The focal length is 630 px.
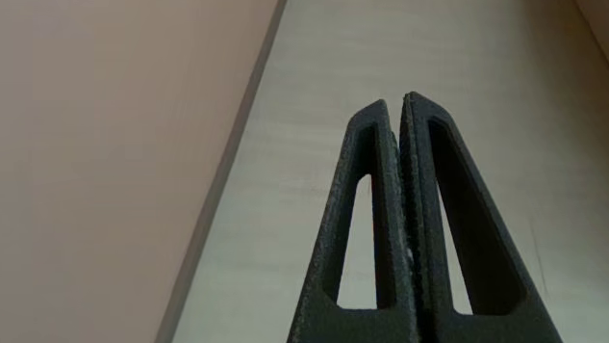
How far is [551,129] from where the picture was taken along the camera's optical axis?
1311mm

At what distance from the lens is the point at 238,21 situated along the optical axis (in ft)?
3.733

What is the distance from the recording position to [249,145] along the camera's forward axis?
48.52 inches

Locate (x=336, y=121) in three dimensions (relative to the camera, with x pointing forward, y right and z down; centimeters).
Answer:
(130.1, 6.8, -10.4)

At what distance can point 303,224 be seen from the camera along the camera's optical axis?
42.30 inches

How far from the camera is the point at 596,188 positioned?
3.829 ft

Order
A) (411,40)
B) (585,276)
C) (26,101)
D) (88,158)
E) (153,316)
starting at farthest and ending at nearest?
(411,40)
(585,276)
(153,316)
(88,158)
(26,101)

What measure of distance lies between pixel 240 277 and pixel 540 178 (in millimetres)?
605

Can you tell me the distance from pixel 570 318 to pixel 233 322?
509 millimetres

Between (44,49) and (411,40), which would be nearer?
(44,49)

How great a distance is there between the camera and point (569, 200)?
113.7 cm

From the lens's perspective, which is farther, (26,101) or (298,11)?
(298,11)

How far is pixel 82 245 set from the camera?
0.576 m

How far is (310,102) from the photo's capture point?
1357 millimetres

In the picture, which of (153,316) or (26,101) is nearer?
(26,101)

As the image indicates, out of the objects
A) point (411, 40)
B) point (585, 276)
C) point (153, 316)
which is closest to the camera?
point (153, 316)

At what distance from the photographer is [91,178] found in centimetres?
57.8

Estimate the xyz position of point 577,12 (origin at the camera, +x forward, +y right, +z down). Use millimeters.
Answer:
(1743, 789, -459)

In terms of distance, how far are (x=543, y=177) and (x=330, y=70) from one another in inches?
21.35

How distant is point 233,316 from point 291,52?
76.8cm

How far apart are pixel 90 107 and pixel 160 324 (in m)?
0.402

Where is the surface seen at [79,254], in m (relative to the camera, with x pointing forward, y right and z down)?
(0.574, -0.200, 0.074)

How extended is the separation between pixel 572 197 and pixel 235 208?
2.046ft
